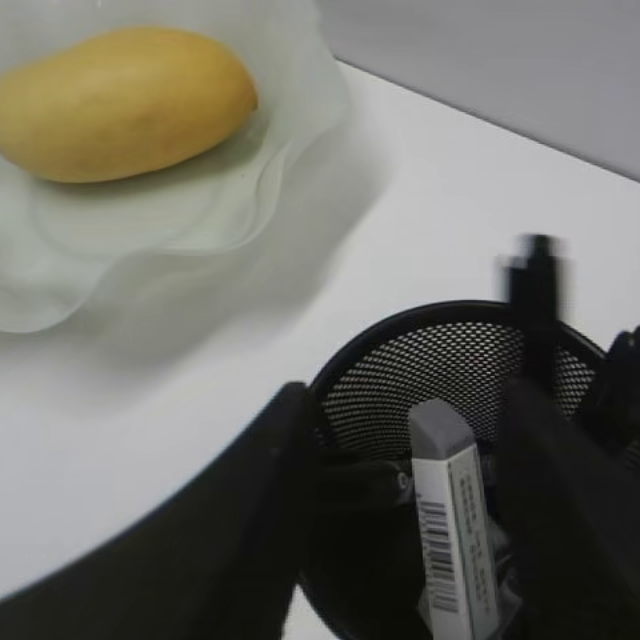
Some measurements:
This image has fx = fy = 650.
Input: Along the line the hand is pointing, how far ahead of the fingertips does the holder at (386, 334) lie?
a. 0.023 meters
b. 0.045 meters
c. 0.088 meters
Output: b.
